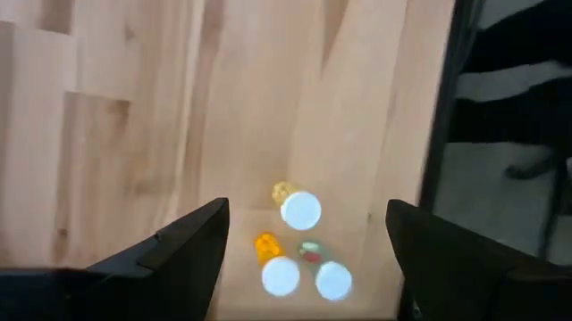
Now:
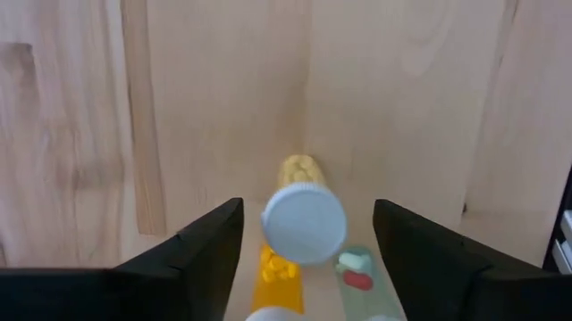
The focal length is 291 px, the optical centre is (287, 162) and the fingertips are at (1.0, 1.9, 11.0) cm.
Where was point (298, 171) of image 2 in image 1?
[283, 191]
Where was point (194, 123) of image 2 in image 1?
[225, 159]
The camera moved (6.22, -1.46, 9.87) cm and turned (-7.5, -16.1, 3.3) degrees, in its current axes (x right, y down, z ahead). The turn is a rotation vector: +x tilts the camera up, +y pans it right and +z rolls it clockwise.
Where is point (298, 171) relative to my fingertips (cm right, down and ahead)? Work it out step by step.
Match in image 1: (283, 191)
Lens distortion: small
Without the rotation = (283, 191) rotated by (7.5, 16.1, -3.3) degrees = (367, 151)
Parallax in x = 367 - 298 = 69 px
Pixels from centre = 367 - 287 = 80 px
Depth = (focal length * move right - pixels from centre * move ahead) / parallax = (291 * 6.22 - 80 * 9.87) / 69 = (1810.02 - 789.6) / 69 = 1020.42 / 69 = 14.8 cm
Right of the camera = (x - centre x) * depth / focal length = (298 - 287) * 14.8 / 291 = 0.6 cm
Down from the camera = (y - centre y) * depth / focal length = (171 - 162) * 14.8 / 291 = 0.5 cm
Offset = (right, down, depth) - fingertips = (0.6, 0.5, 14.8) - (1.0, 1.9, 11.0) = (-0.4, -1.4, 3.8) cm
Would the fingertips close on that exact spot? no
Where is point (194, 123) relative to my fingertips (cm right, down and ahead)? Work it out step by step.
Match in image 1: (225, 159)
Lens distortion: small
Without the rotation = (225, 159) rotated by (7.5, 16.1, -3.3) degrees = (306, 122)
Parallax in x = 306 - 194 = 112 px
Pixels from centre = 306 - 287 = 19 px
Depth = (focal length * move right - pixels from centre * move ahead) / parallax = (291 * 6.22 - 19 * 9.87) / 112 = (1810.02 - 187.53) / 112 = 1622.49 / 112 = 14.5 cm
Right of the camera = (x - centre x) * depth / focal length = (194 - 287) * 14.5 / 291 = -4.6 cm
Down from the camera = (y - centre y) * depth / focal length = (123 - 162) * 14.5 / 291 = -1.9 cm
Offset = (right, down, depth) - fingertips = (-4.6, -1.9, 14.5) - (1.0, 1.9, 11.0) = (-5.6, -3.8, 3.5) cm
Would the fingertips close on that exact spot? no
